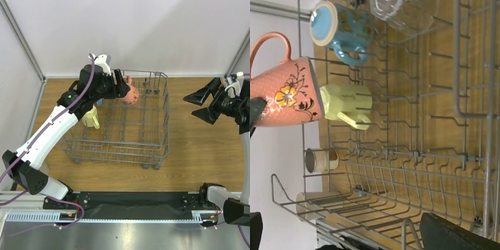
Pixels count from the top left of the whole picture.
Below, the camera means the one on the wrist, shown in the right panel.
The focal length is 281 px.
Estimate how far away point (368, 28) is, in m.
0.594
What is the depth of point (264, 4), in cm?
89.0
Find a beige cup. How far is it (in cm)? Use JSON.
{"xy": [321, 161], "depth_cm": 83.5}
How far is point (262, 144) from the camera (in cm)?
91.9
